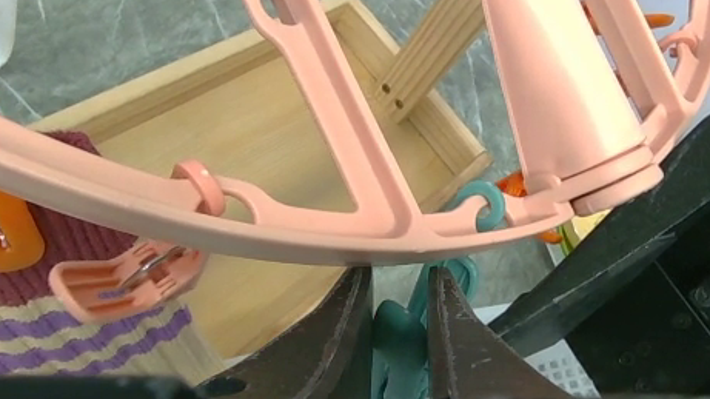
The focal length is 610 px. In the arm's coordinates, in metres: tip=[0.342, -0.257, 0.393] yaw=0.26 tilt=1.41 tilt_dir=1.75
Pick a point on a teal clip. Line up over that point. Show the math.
Teal clip: at (390, 372)
Spot straight below the gripper: (406, 277)
Offset right in the picture ≈ -0.002 m
Offset up in the picture ≈ -0.023 m
Picture right, in the arm's axes = (cos(yaw), sin(yaw)) = (cos(0.26), sin(0.26)) = (0.966, 0.257)
Picture up, in the arm's axes = (-sin(yaw), cos(yaw)) = (-0.257, 0.966)
Move = offset right × picture right + offset up × picture up = -0.002 × (0.966, 0.257) + (-0.023) × (-0.257, 0.966) = (0.004, -0.023) m
Goal = tip + move = (0.342, -0.257) + (0.004, -0.023) = (0.346, -0.280) m
Distance to move = √(0.004² + (-0.023)²) = 0.023 m
Lined up already (within 0.02 m)? 0.023 ≥ 0.02, so no
